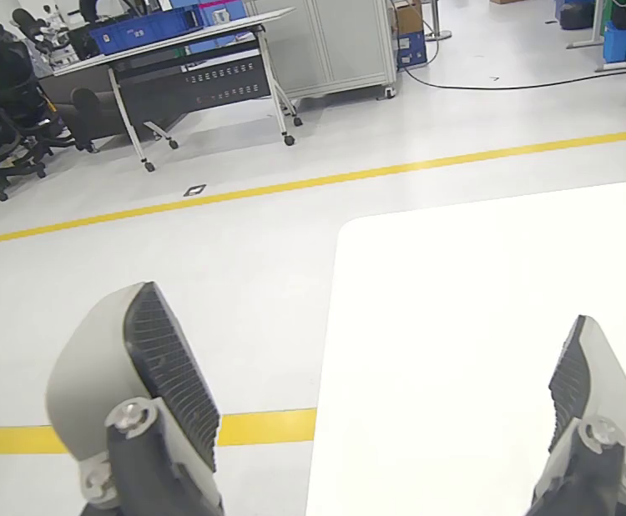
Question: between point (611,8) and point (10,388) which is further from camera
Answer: point (611,8)

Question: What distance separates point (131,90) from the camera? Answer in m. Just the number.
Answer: 3.01

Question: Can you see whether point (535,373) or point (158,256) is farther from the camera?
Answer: point (158,256)

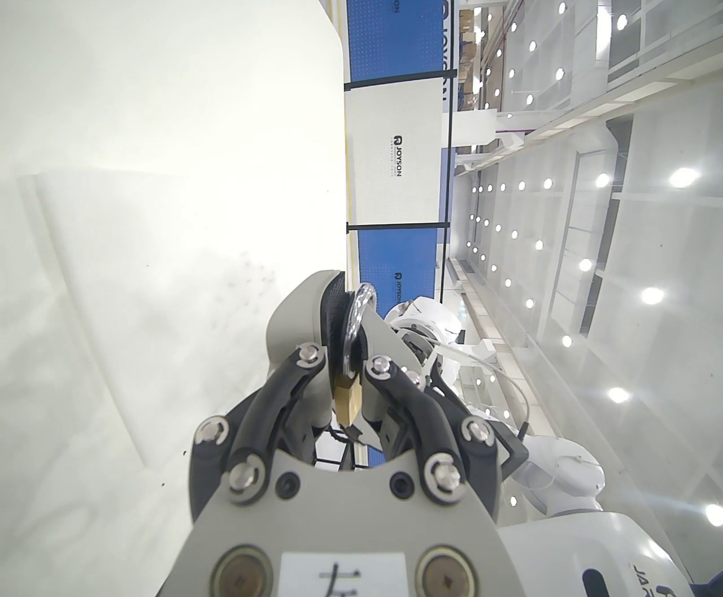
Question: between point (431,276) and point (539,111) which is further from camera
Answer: point (539,111)

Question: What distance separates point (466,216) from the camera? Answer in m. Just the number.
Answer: 9.79

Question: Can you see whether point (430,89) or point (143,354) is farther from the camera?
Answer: point (430,89)

